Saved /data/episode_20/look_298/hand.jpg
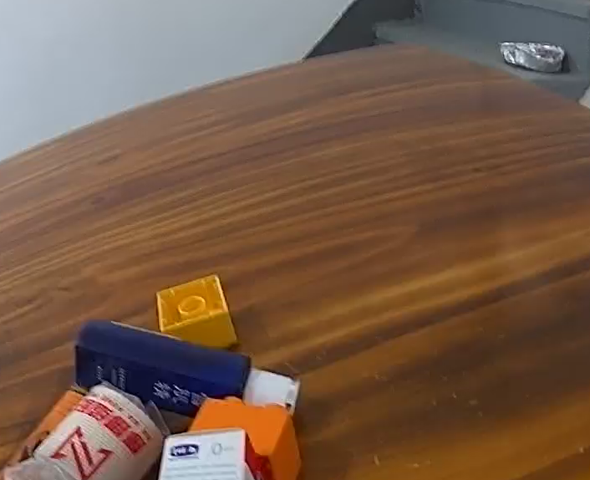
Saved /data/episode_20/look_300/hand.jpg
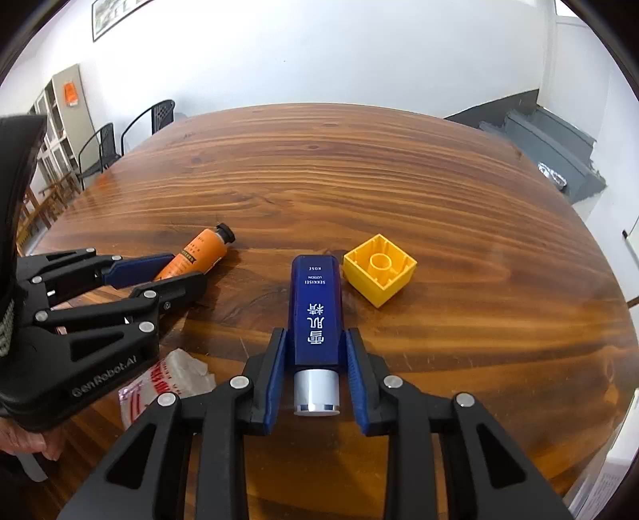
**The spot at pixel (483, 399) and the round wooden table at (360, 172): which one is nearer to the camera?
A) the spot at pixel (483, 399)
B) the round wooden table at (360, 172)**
A

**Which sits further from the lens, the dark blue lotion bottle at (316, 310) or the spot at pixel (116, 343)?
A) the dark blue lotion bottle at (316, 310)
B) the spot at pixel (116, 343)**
A

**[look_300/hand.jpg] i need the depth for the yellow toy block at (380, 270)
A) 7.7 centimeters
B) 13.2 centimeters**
B

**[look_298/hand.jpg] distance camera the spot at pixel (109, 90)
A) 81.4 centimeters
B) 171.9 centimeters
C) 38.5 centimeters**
B

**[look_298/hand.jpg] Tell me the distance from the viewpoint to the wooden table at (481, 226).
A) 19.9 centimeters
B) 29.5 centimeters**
B

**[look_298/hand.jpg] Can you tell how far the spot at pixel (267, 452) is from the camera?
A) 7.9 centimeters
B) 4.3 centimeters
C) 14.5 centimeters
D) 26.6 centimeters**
C

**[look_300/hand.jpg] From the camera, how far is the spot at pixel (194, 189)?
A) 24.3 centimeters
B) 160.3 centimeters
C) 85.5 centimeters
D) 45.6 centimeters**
A

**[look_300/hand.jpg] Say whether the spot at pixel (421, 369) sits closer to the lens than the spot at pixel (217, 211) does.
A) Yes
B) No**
A

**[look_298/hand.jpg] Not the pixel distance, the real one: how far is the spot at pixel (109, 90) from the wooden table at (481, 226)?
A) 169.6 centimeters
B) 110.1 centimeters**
A

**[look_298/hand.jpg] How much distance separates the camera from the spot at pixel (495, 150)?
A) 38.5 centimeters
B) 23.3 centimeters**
A

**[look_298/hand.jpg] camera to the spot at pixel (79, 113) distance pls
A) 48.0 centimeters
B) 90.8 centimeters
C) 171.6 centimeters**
C

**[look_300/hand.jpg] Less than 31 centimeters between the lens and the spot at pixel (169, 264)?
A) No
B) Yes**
B

